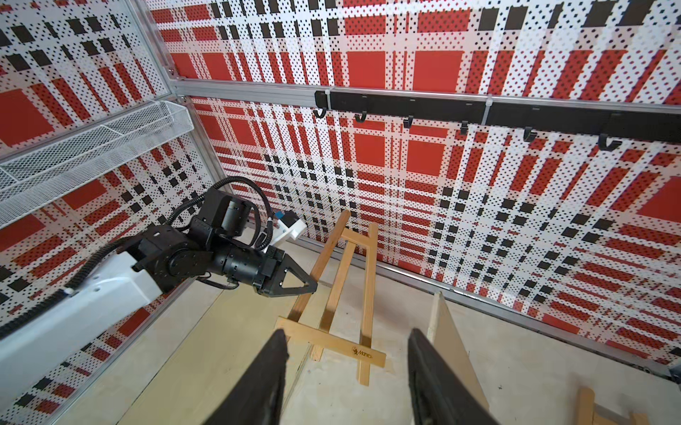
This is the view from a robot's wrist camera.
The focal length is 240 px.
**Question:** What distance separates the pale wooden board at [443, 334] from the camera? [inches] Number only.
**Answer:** 10.7

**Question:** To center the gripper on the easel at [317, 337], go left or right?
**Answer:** left

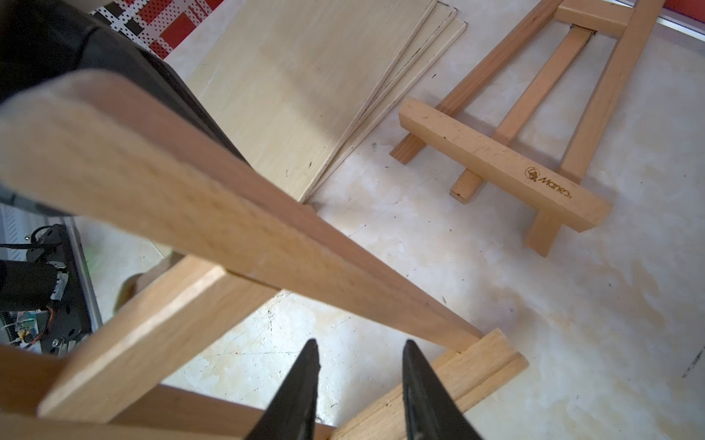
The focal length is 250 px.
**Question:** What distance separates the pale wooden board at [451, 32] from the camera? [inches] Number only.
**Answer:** 12.4

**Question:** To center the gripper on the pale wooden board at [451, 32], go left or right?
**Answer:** right

